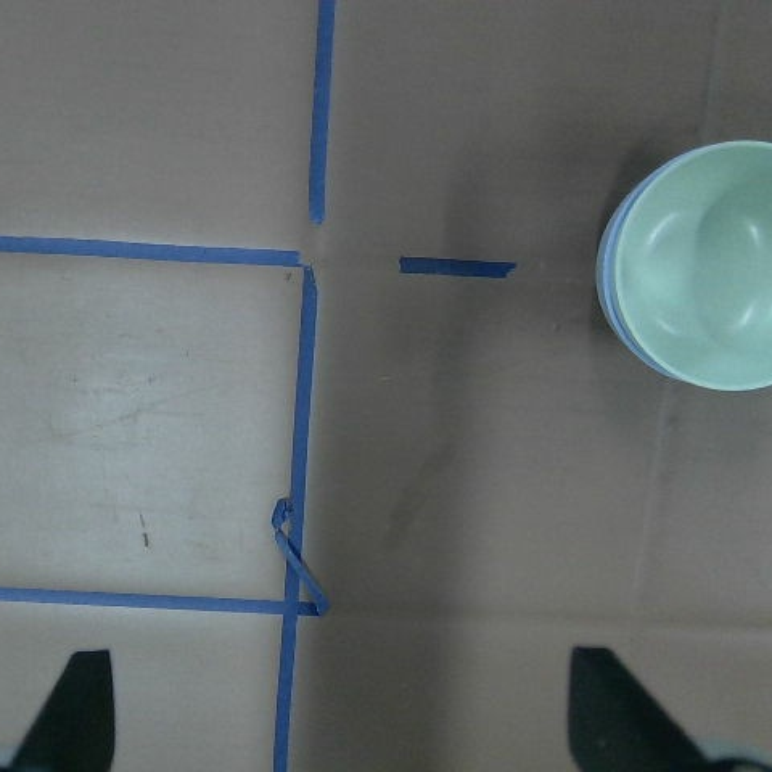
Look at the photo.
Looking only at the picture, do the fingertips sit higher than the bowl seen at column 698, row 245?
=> no
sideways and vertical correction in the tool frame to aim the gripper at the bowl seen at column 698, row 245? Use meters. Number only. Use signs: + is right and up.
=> [0.242, 0.114]
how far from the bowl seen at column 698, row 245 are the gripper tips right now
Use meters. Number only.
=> 0.411
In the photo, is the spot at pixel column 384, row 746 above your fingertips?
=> no
